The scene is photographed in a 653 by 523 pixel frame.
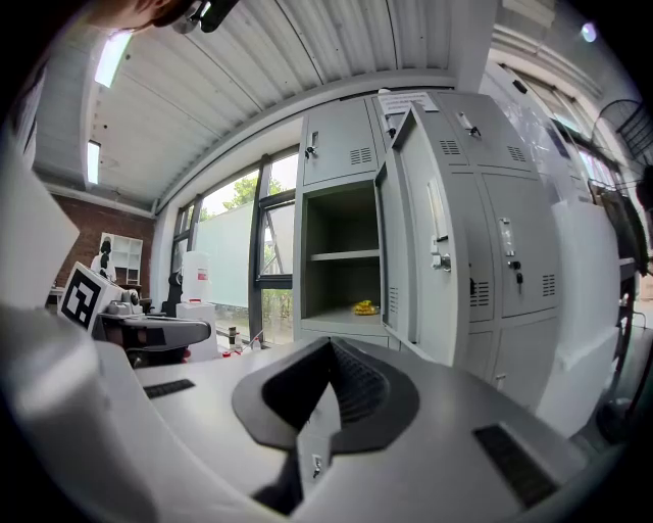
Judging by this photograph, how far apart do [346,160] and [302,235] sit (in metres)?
0.291

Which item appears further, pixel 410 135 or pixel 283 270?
pixel 283 270

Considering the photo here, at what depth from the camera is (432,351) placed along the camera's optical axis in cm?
17.8

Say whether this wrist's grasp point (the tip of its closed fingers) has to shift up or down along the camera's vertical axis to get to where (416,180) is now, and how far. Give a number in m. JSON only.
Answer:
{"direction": "up", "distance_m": 0.196}

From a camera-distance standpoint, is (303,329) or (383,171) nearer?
(383,171)

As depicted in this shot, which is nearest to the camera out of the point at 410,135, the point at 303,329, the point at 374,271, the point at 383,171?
the point at 410,135

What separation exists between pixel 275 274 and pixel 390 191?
4.130 feet

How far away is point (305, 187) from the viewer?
1.643ft

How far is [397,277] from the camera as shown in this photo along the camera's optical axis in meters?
0.327

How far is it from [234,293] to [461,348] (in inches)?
78.26

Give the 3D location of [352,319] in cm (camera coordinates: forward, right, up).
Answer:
(46.1, 7.2, -18.0)

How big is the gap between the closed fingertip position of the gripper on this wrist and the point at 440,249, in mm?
188

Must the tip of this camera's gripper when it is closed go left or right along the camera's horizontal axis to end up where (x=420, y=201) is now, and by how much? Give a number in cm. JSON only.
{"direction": "right", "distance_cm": 16.0}

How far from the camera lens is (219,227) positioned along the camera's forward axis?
1842 mm

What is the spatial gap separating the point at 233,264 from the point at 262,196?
0.860 m

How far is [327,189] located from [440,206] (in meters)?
0.380

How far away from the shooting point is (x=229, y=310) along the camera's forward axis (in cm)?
165.3

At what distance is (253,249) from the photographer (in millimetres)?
1429

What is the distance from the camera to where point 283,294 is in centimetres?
139.4

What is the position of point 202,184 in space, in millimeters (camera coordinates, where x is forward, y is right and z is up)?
(1901, -2033, 1234)

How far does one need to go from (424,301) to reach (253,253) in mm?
1510

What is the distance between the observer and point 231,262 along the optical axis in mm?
1680

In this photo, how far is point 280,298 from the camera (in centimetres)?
140.3

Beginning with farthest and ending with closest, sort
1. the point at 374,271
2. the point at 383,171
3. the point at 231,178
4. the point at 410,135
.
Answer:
the point at 231,178 > the point at 374,271 > the point at 383,171 > the point at 410,135

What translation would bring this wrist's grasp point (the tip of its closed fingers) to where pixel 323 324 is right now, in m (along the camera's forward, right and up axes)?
(0.320, -0.009, -0.129)

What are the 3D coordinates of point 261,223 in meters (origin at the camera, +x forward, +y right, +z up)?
(1.509, -0.709, 0.399)

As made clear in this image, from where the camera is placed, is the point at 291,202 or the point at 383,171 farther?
the point at 291,202
